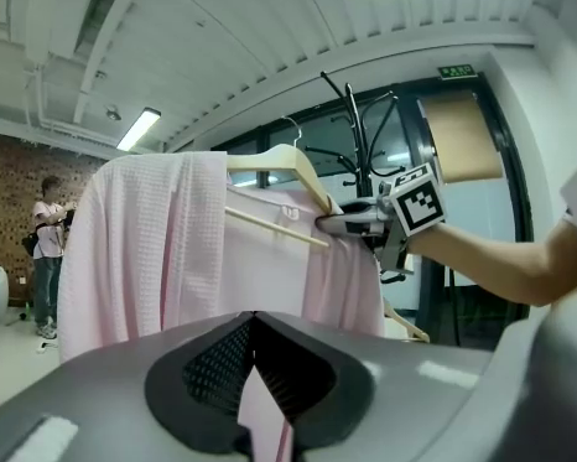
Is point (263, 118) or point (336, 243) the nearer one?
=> Point (336, 243).
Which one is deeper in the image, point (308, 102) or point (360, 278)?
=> Point (308, 102).
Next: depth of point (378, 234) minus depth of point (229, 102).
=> -169.4 centimeters.
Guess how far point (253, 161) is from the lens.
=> 23.9 centimeters.
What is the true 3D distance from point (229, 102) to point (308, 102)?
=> 100.5 centimeters.
